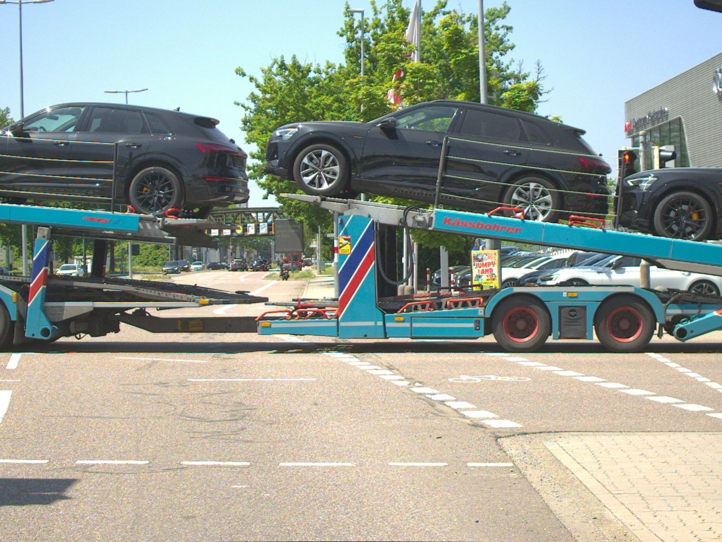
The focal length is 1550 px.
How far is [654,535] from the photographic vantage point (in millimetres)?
7998

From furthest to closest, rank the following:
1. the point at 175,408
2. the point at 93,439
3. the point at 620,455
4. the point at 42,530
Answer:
the point at 175,408, the point at 93,439, the point at 620,455, the point at 42,530

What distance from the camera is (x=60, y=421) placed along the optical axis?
42.7 ft

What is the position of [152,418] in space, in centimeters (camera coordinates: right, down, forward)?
(-176, 124, 1302)

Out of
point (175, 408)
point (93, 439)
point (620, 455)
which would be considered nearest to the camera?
point (620, 455)

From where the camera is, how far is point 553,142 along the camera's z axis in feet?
67.9

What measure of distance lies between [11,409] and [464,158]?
8.91 metres

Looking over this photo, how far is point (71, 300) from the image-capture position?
21.5 metres

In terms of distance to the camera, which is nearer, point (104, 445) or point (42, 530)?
point (42, 530)

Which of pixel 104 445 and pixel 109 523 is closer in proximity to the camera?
pixel 109 523

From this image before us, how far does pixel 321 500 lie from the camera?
907cm

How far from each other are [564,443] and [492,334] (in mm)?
9067

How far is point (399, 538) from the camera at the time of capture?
802 cm

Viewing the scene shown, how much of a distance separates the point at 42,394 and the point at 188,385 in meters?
1.70

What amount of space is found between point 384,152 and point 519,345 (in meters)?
3.55

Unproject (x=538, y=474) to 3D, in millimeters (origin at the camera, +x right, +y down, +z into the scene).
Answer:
(1163, 1325, 10156)

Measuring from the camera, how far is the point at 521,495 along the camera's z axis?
9.30m

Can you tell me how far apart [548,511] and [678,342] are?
11959mm

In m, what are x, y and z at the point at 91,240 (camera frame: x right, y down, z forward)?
(-3.74, -0.42, 21.47)

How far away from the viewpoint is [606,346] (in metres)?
22.2

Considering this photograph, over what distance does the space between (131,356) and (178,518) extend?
12.5 m

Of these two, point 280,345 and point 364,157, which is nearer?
point 364,157

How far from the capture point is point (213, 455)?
10.9 m
